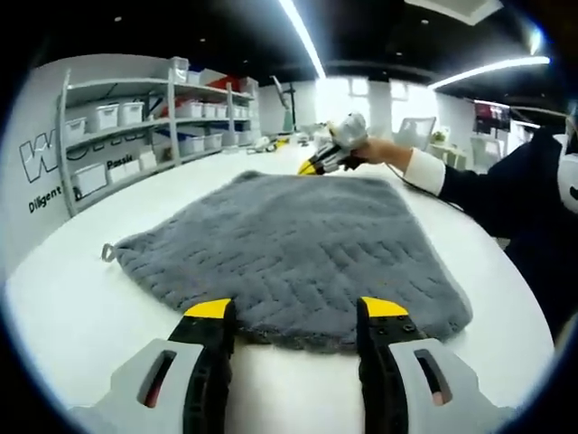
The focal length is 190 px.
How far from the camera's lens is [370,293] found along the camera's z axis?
0.12m

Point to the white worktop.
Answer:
[81,307]

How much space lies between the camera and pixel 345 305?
0.11 metres

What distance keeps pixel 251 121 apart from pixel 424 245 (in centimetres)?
496.0

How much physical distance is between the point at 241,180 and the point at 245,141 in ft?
13.64

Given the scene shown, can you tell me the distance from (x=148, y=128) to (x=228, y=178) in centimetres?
264.9

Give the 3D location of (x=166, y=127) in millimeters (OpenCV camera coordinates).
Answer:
(-1974, -1378, 2301)

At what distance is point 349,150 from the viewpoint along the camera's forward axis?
0.38 metres

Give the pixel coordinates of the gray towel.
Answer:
(289, 244)

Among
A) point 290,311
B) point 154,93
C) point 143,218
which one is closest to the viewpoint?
point 290,311

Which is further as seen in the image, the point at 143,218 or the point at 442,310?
the point at 143,218

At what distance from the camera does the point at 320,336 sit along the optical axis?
0.324ft

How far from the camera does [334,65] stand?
13.313ft

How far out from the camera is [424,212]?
257mm

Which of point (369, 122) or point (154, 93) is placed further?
point (369, 122)

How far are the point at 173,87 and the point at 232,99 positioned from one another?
78.07 inches

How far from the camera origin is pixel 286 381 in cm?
7.7

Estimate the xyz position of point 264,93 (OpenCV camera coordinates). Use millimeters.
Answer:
(-884, -3812, 5073)

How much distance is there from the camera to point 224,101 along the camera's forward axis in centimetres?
341.9
